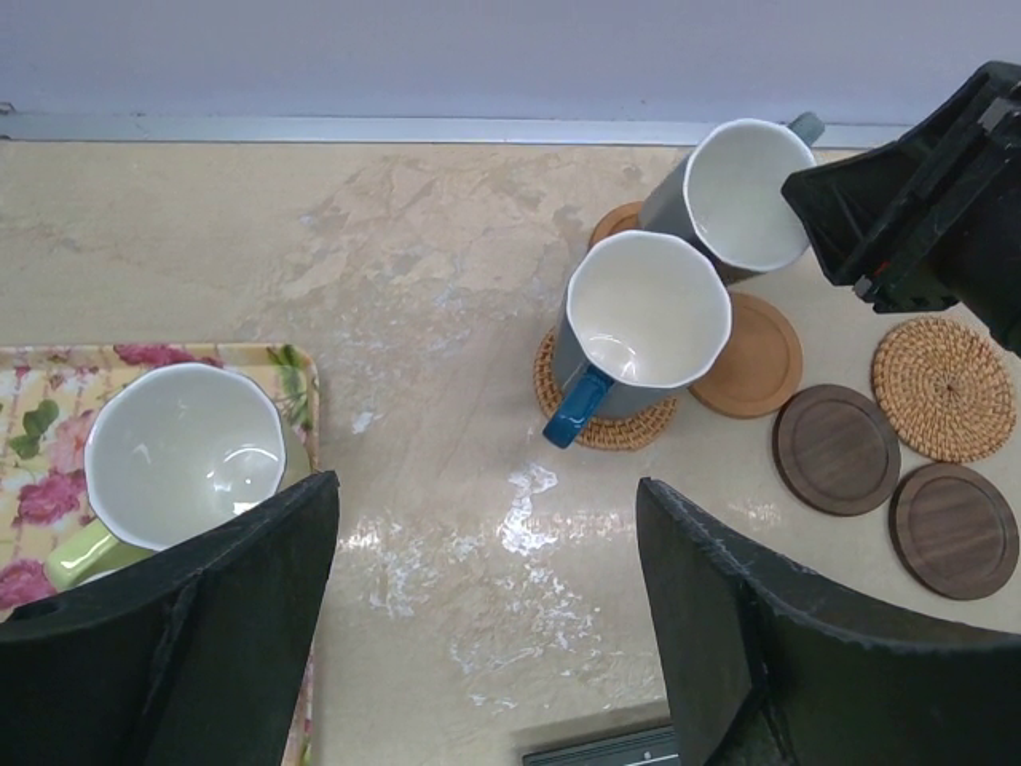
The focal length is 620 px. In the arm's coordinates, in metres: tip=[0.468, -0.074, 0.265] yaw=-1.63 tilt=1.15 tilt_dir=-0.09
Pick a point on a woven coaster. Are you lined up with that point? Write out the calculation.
Woven coaster: at (614, 428)
Where the gripper would land if lowered vertically: (469, 549)
Gap right in the picture ≈ 0.092 m
Gap up in the picture ≈ 0.077 m
Picture right, in the arm's axes = (cos(yaw), sin(yaw)) = (cos(-1.63), sin(-1.63)) = (-0.059, -0.998)
Picture up, in the arm's axes = (-sin(yaw), cos(yaw)) = (0.998, -0.059)
Move = gap right × picture right + gap up × picture up = 0.092 × (-0.059, -0.998) + 0.077 × (0.998, -0.059) = (0.071, -0.096) m
Target = tip + move = (0.468, -0.074) + (0.071, -0.096) = (0.539, -0.170) m
Distance to move = √(0.071² + (-0.096)²) = 0.119 m
Lined up (within 0.02 m)? 0.119 ≥ 0.02, so no
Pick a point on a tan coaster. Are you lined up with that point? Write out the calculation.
Tan coaster: at (758, 359)
Where the gripper would land if lowered vertically: (469, 549)
Gap right in the picture ≈ 0.196 m
Gap up in the picture ≈ 0.128 m
Picture right, in the arm's axes = (cos(yaw), sin(yaw)) = (cos(-1.63), sin(-1.63)) = (-0.059, -0.998)
Picture up, in the arm's axes = (-sin(yaw), cos(yaw)) = (0.998, -0.059)
Move = gap right × picture right + gap up × picture up = 0.196 × (-0.059, -0.998) + 0.128 × (0.998, -0.059) = (0.116, -0.203) m
Target = tip + move = (0.468, -0.074) + (0.116, -0.203) = (0.584, -0.277) m
Distance to move = √(0.116² + (-0.203)²) = 0.234 m
Lined up (within 0.02 m)? 0.234 ≥ 0.02, so no
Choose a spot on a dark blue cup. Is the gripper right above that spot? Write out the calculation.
Dark blue cup: at (646, 319)
Where the gripper would land if lowered vertically: (469, 549)
Gap right in the picture ≈ 0.097 m
Gap up in the picture ≈ 0.125 m
Picture right, in the arm's axes = (cos(yaw), sin(yaw)) = (cos(-1.63), sin(-1.63)) = (-0.059, -0.998)
Picture up, in the arm's axes = (-sin(yaw), cos(yaw)) = (0.998, -0.059)
Move = gap right × picture right + gap up × picture up = 0.097 × (-0.059, -0.998) + 0.125 × (0.998, -0.059) = (0.119, -0.104) m
Target = tip + move = (0.468, -0.074) + (0.119, -0.104) = (0.587, -0.178) m
Distance to move = √(0.119² + (-0.104)²) = 0.158 m
Lined up (within 0.02 m)? 0.158 ≥ 0.02, so no
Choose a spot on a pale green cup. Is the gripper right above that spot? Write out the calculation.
Pale green cup: at (184, 455)
Where the gripper would land if lowered vertically: (469, 549)
Gap right in the picture ≈ -0.145 m
Gap up in the picture ≈ 0.039 m
Picture right, in the arm's axes = (cos(yaw), sin(yaw)) = (cos(-1.63), sin(-1.63)) = (-0.059, -0.998)
Picture up, in the arm's axes = (-sin(yaw), cos(yaw)) = (0.998, -0.059)
Move = gap right × picture right + gap up × picture up = -0.145 × (-0.059, -0.998) + 0.039 × (0.998, -0.059) = (0.047, 0.142) m
Target = tip + move = (0.468, -0.074) + (0.047, 0.142) = (0.515, 0.068) m
Distance to move = √(0.047² + 0.142²) = 0.150 m
Lined up (within 0.02 m)? 0.150 ≥ 0.02, so no
